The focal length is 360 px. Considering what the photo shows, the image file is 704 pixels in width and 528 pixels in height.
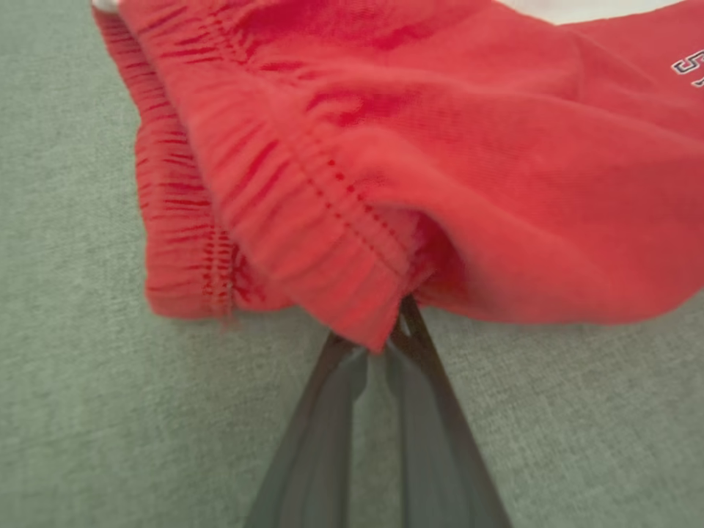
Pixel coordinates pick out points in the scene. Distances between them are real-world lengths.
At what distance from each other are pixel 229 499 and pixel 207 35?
0.106 meters

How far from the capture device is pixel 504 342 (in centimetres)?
9.4

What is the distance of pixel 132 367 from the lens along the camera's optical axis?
90 millimetres

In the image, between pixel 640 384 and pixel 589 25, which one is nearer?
pixel 640 384

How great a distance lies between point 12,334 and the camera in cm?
9.3

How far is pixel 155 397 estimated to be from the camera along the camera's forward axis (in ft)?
0.287

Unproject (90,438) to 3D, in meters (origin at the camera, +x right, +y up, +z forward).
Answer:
(-0.060, -0.040, 0.084)

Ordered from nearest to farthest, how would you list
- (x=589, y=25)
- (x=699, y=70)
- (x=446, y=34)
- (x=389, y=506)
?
(x=389, y=506)
(x=446, y=34)
(x=699, y=70)
(x=589, y=25)

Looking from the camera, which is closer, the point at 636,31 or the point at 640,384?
the point at 640,384

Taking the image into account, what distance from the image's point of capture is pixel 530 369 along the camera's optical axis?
9.2 centimetres

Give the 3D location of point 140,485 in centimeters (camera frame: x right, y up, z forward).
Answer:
(-4.7, -4.9, 8.0)

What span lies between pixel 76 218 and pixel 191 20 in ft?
0.219

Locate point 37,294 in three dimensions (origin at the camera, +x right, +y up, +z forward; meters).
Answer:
(-0.085, -0.008, 0.097)

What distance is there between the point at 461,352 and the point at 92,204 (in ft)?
0.381

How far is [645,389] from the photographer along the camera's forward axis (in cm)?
9.2

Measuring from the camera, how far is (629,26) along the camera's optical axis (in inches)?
6.39

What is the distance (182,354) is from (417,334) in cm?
5.8

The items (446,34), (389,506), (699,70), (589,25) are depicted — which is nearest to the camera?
(389,506)

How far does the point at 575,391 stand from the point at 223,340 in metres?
0.092

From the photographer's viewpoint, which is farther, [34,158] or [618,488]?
[34,158]

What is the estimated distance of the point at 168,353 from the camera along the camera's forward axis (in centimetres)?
9.1

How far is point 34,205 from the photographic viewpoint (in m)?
0.110

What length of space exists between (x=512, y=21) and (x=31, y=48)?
0.197 metres
